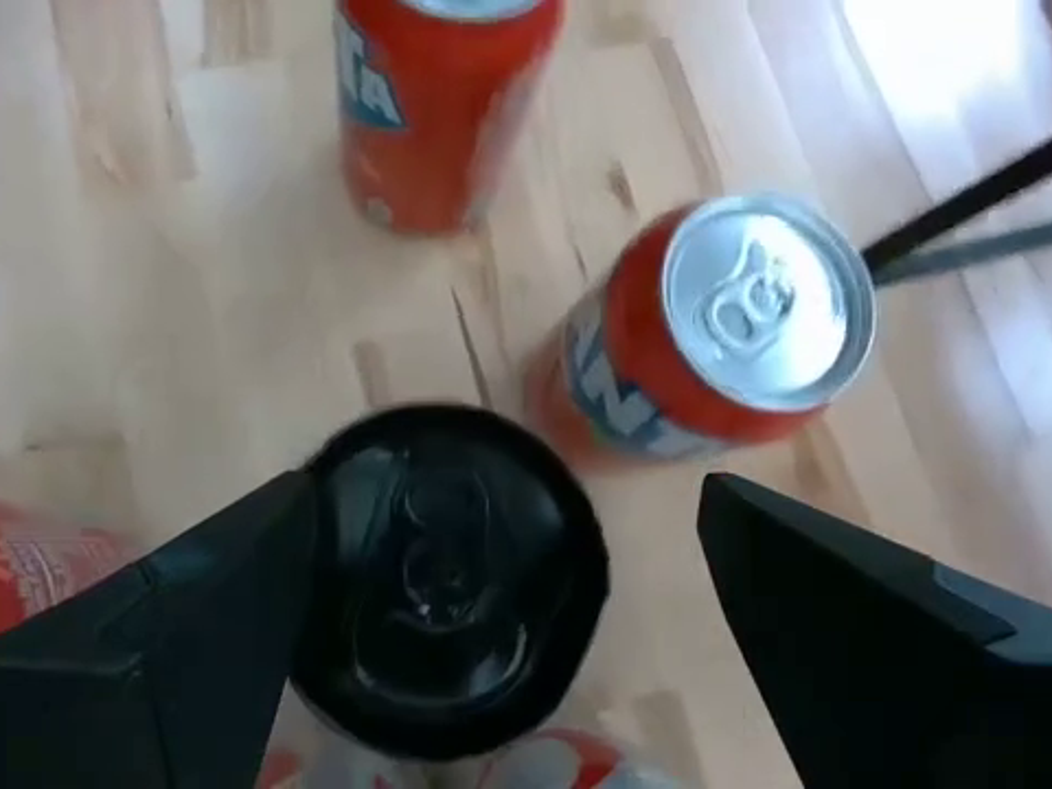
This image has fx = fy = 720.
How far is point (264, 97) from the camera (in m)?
0.295
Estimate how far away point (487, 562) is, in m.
0.114
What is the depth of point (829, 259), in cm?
17.4
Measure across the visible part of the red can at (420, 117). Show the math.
Real span ~ 5.7 cm
Endpoints: (342, 117), (522, 117)
Span in the image = 522 - 342 = 180 px
